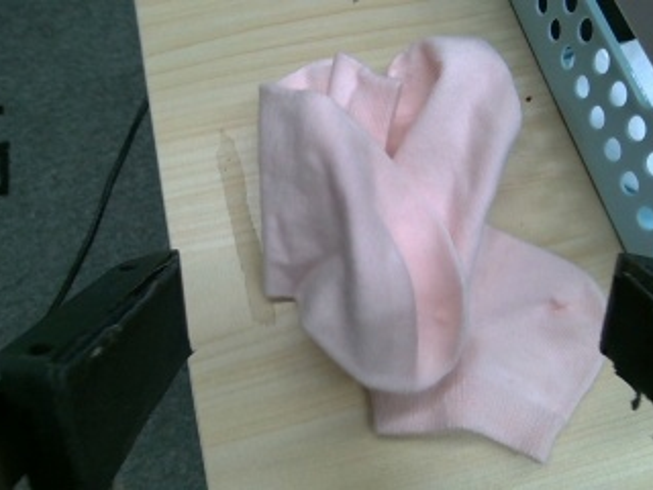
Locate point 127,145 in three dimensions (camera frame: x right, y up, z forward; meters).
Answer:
(-0.402, 0.201, 0.922)

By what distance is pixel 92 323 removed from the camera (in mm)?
67

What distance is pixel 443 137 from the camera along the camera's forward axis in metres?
0.174

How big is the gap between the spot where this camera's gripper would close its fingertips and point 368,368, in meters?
0.060

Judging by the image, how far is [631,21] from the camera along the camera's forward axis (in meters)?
0.127

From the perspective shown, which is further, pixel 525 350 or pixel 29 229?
pixel 29 229

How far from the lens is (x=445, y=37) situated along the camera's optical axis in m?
0.193

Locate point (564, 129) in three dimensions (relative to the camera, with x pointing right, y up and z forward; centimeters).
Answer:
(10.9, 5.3, 19.7)

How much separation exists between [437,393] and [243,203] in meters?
0.111

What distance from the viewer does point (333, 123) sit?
0.547ft

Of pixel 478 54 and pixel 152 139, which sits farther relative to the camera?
pixel 152 139

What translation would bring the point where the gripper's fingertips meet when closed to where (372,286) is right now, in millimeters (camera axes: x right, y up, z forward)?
(0, -7, 40)

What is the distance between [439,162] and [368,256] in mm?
50

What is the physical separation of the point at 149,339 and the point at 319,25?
0.191m

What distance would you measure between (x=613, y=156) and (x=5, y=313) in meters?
0.974

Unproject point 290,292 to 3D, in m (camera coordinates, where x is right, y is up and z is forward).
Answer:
(-0.014, -0.019, 0.181)

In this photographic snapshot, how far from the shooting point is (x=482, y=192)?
0.561 feet

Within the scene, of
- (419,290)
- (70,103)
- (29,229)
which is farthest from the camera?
(70,103)

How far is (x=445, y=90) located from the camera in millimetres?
177

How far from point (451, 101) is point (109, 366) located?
0.156m

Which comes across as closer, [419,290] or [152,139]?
[419,290]

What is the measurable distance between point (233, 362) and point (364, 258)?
0.220 ft

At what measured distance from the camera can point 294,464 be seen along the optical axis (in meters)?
0.163

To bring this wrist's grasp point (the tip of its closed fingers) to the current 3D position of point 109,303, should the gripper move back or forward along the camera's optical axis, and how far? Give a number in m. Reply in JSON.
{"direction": "back", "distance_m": 0.039}

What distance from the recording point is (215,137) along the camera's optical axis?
0.204 metres

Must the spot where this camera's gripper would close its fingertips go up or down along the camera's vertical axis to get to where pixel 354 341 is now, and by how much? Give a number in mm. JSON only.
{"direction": "down", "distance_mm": 27}

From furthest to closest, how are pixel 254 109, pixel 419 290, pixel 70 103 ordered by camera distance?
pixel 70 103
pixel 254 109
pixel 419 290
